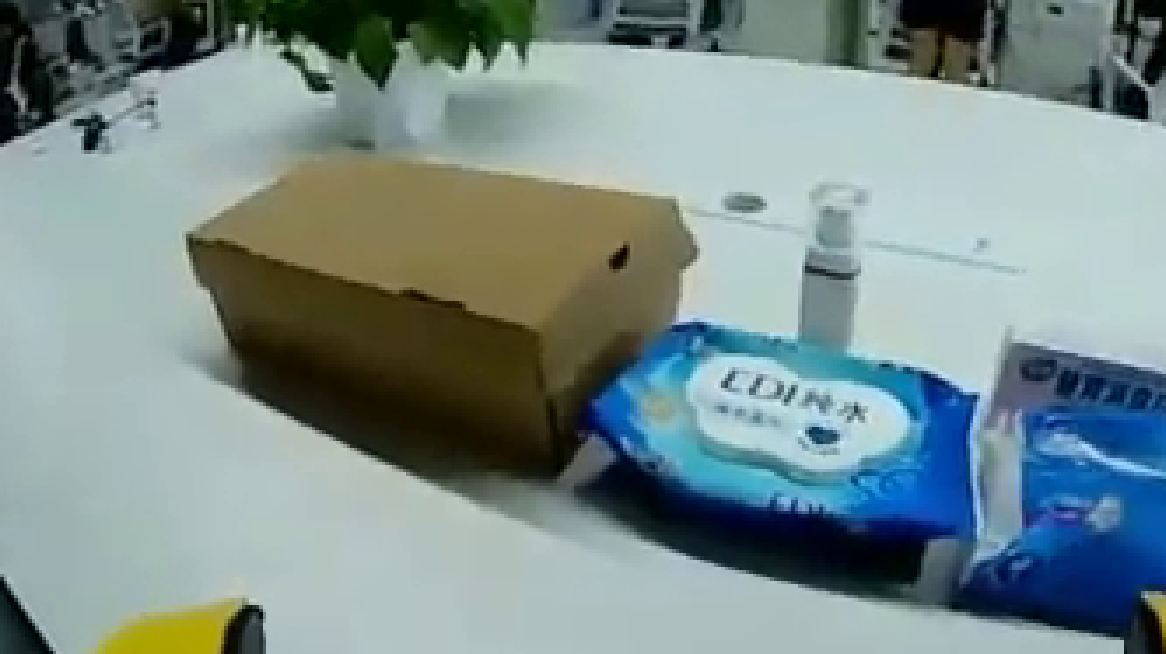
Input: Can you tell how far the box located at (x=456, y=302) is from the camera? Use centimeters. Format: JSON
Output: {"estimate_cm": 33.4}
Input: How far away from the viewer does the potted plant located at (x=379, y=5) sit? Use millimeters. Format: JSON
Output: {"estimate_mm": 695}
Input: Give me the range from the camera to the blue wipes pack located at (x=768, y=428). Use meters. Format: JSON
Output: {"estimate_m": 0.333}
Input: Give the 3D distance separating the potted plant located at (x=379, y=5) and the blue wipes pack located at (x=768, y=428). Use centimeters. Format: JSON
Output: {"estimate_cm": 63.2}
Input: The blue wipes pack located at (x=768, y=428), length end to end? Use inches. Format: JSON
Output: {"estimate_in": 6.9}
